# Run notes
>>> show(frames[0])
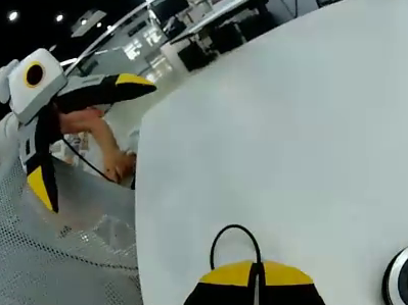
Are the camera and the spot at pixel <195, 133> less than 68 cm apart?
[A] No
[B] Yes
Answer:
B
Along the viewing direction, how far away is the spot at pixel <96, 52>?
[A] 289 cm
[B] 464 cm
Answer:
B
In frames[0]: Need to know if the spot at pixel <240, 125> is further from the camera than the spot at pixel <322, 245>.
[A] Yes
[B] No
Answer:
A
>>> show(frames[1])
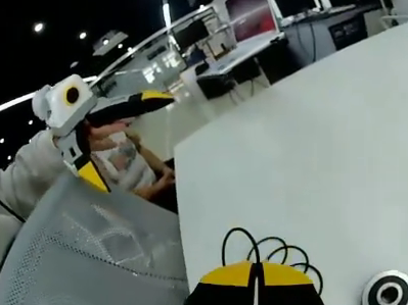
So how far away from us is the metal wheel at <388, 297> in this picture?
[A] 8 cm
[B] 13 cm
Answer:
A
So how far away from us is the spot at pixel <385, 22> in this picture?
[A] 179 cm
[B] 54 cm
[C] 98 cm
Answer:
C
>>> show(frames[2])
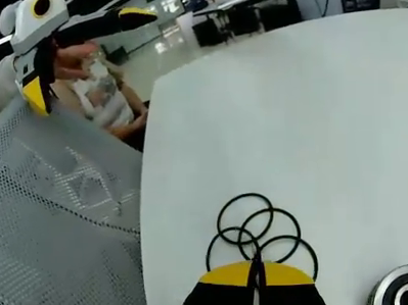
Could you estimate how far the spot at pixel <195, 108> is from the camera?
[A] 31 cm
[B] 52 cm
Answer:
A
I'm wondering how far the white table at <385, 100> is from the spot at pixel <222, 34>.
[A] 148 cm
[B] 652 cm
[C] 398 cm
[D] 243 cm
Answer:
C
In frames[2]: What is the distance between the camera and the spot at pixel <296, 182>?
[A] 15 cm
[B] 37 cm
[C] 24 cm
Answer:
A
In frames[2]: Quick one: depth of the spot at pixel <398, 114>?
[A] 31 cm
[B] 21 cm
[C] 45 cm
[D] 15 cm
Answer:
D
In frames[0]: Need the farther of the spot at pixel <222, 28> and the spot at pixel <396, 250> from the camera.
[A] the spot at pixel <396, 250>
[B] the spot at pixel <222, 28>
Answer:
B
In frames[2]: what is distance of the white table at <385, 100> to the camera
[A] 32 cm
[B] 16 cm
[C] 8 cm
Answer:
B
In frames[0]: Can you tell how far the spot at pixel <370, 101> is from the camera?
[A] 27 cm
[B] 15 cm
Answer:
B
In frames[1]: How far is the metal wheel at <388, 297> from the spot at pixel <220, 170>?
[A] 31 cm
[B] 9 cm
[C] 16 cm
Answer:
A
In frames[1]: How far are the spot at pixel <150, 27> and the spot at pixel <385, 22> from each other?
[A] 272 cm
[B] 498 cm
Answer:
B
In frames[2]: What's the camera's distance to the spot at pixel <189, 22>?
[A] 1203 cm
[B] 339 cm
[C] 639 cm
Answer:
B
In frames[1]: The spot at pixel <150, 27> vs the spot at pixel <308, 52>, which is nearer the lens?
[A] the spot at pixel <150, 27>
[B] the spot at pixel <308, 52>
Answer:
B
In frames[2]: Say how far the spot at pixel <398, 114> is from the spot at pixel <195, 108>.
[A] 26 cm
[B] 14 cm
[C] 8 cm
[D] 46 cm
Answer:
A
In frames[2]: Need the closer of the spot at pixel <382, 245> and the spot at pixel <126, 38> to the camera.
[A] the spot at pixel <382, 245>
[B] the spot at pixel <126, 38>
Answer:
A
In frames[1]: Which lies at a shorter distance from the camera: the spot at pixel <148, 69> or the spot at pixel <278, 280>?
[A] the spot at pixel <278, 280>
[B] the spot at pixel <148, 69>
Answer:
A
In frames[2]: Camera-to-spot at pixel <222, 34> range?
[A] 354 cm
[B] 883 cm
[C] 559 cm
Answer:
A
